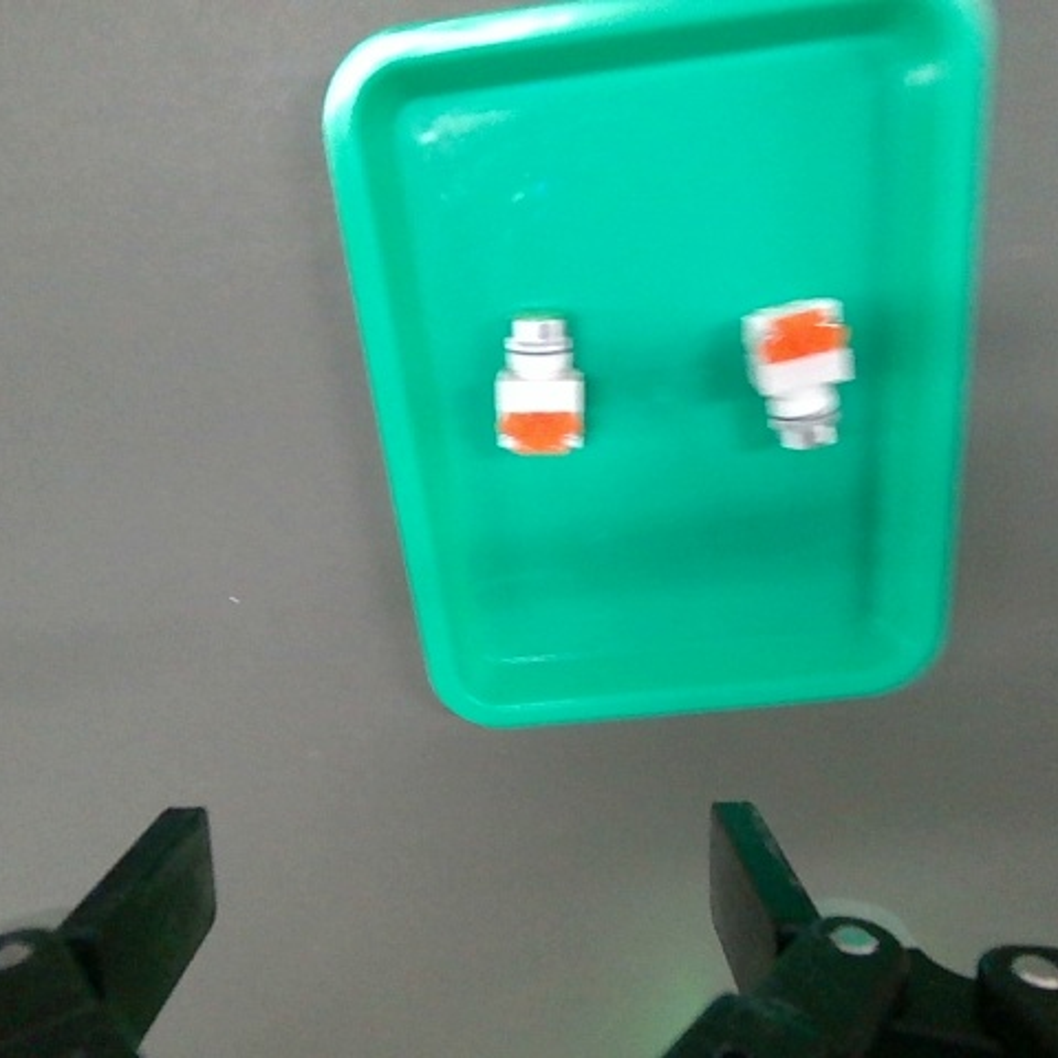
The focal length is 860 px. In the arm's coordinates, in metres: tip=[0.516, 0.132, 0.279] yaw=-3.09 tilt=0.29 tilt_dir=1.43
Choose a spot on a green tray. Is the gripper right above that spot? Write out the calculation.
Green tray: at (655, 170)
Going straight down, the gripper lands at: (527, 457)
Gap right in the image ≈ 0.058 m
Gap up in the image ≈ 0.131 m
Image right, in the arm's axes = (cos(yaw), sin(yaw)) = (cos(-3.09), sin(-3.09)) = (-0.999, -0.052)
Image up, in the arm's axes = (-sin(yaw), cos(yaw)) = (0.052, -0.999)
Move = gap right * image right + gap up * image up = 0.058 * (-0.999, -0.052) + 0.131 * (0.052, -0.999) = (-0.051, -0.134) m
Goal = tip + move = (0.516, 0.132) + (-0.051, -0.134) = (0.465, -0.002) m
Length of the move = sqrt((-0.051)^2 + (-0.134)^2) = 0.143 m
Lined up (within 0.02 m)? 0.143 >= 0.02, so no
